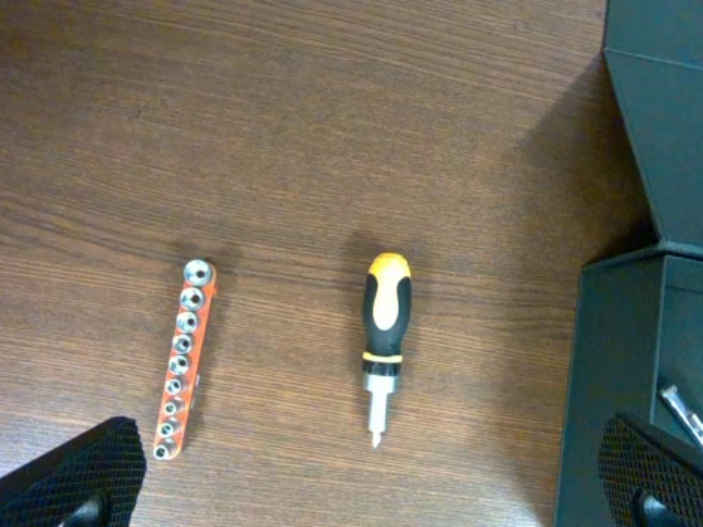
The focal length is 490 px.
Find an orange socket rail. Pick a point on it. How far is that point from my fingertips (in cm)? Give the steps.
Where the fingertips would meet: at (369, 441), depth ≈ 9.5 cm
Orange socket rail: at (199, 290), depth ≈ 29.3 cm
Forward = object depth - fingertip depth = 29.3 - 9.5 = 19.8 cm
Right of the fingertips ≈ -10.5 cm
Down from the fingertips ≈ -2.1 cm
Total distance = √(forward² + right² + down²) = √(19.8² + (-10.5)² + (-2.1)²) = 22.5 cm
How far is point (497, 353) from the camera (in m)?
0.32
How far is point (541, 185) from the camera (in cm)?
34.2
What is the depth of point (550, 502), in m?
0.31
